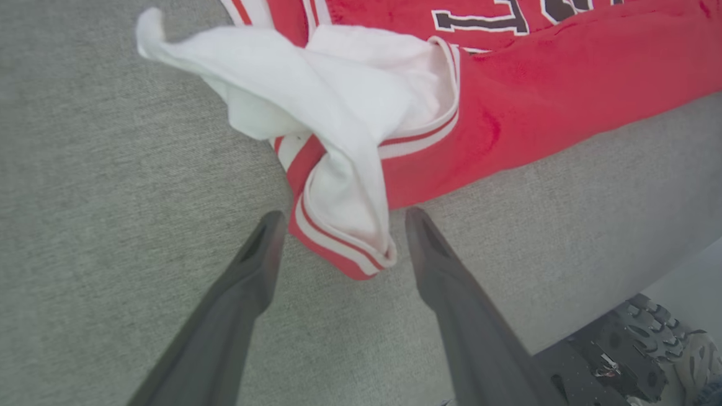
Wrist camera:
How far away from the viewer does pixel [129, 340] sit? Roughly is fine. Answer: 132 mm.
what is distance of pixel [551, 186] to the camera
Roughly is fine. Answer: 191 mm.
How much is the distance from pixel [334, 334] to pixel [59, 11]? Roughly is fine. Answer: 204 mm.
